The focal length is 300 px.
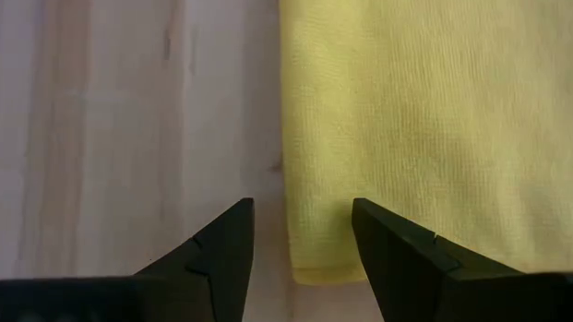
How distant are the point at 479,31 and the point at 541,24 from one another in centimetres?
2.6

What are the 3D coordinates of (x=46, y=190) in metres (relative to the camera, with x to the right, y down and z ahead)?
(-0.103, 0.013, 0.127)

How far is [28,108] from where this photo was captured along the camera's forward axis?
13.3 centimetres

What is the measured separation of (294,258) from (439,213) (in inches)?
2.33

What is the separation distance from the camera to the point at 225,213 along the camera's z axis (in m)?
0.087

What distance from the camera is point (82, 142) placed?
129mm

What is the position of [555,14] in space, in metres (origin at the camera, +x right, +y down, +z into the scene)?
(0.114, -0.062, 0.128)

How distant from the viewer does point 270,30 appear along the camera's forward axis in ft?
0.435

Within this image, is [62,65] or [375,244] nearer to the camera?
[375,244]

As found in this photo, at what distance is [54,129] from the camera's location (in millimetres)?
131

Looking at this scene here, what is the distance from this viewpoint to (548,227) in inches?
4.58

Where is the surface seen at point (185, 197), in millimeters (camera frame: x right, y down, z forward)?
(-42, 15, 124)

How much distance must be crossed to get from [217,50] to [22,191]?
0.104m

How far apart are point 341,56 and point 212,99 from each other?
0.058m

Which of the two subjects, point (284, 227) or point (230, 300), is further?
point (284, 227)

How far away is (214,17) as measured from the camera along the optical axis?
13.5 centimetres

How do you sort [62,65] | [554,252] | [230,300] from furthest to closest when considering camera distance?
[62,65]
[554,252]
[230,300]

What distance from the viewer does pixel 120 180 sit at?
12.6 cm

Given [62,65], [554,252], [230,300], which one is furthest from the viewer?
[62,65]

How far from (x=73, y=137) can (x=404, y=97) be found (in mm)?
144

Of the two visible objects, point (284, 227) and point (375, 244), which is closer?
point (375, 244)

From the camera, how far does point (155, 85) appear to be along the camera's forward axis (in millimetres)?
132

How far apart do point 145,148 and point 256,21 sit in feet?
0.243
